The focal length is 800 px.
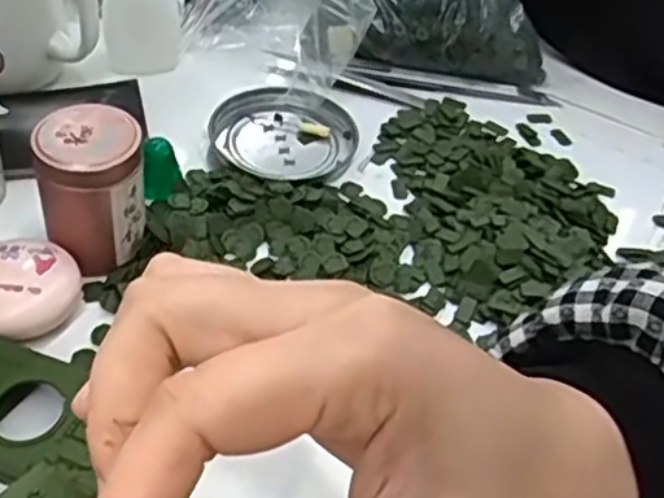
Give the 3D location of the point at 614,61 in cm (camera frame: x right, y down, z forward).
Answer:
(17.6, -11.8, 51.7)

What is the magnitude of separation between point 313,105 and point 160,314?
307 mm

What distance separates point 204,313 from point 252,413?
0.027 meters

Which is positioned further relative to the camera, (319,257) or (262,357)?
(319,257)

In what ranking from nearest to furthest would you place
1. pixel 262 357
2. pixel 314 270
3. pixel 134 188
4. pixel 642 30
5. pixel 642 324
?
pixel 262 357
pixel 642 324
pixel 134 188
pixel 314 270
pixel 642 30

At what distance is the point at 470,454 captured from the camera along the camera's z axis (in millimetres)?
166

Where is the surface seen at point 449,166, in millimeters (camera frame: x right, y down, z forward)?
(62, -44, 430)

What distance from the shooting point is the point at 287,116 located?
45.4 centimetres

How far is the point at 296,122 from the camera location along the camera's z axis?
451 mm

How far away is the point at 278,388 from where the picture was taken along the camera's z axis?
154 mm

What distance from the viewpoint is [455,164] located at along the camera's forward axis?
0.431 meters

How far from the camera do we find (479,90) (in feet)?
1.611

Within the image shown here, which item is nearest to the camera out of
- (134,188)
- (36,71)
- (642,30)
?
(134,188)

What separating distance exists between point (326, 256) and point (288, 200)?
3.6cm

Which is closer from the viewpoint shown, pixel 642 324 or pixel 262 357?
pixel 262 357

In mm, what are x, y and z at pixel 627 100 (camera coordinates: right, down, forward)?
(181, -92, 509)

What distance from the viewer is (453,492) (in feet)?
0.544

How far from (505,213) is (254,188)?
12.3 cm

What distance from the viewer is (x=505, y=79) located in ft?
1.632

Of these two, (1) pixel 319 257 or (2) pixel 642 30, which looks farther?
(2) pixel 642 30

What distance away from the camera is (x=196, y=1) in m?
0.499

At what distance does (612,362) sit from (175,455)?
129 mm

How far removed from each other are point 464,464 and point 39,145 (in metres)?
0.228
